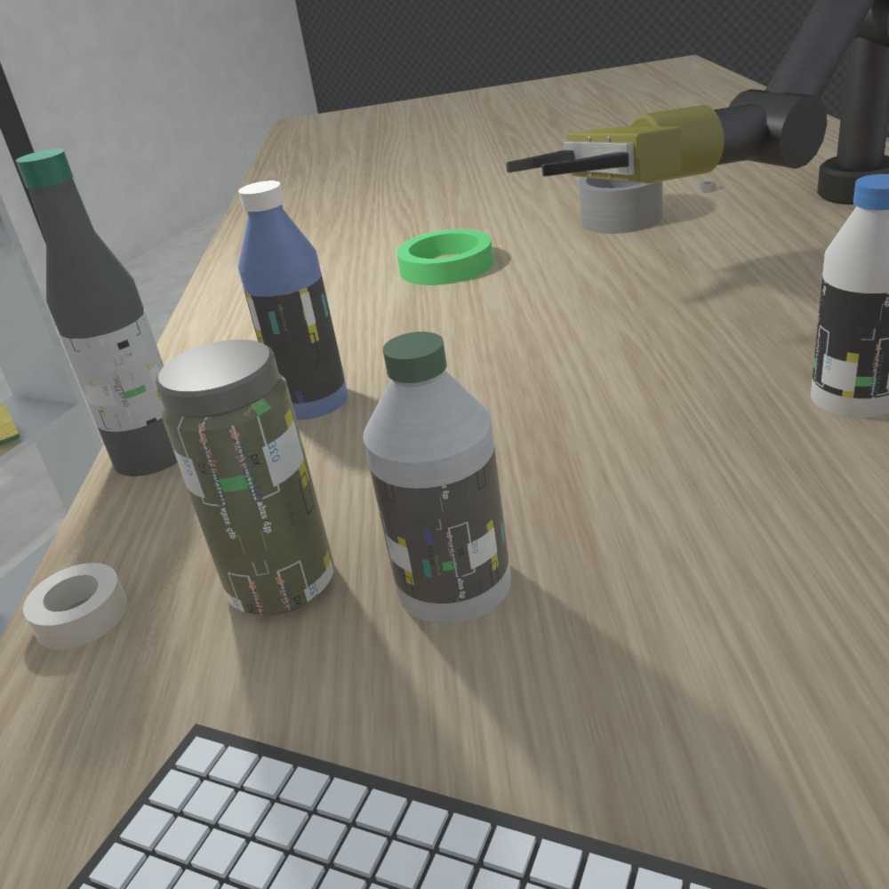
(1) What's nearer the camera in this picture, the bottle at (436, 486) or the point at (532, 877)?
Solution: The point at (532, 877)
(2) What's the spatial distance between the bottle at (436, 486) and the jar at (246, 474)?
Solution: 99 millimeters
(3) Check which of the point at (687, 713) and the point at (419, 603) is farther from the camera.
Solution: The point at (419, 603)
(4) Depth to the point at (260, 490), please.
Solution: 450 millimeters
